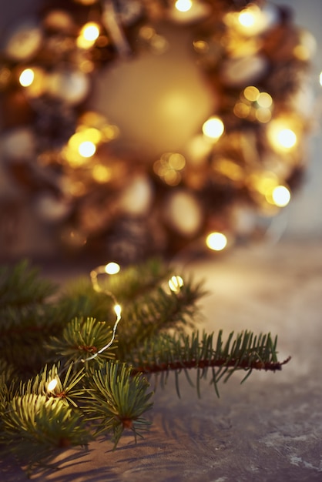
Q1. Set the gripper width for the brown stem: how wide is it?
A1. Approximately 0.004 m

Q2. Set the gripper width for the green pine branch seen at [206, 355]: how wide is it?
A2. Approximately 0.039 m

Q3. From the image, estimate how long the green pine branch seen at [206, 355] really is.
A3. Approximately 0.099 m

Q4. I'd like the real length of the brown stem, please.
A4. Approximately 0.096 m

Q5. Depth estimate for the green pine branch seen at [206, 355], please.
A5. Approximately 0.560 m

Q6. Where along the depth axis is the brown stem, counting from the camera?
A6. Approximately 0.560 m

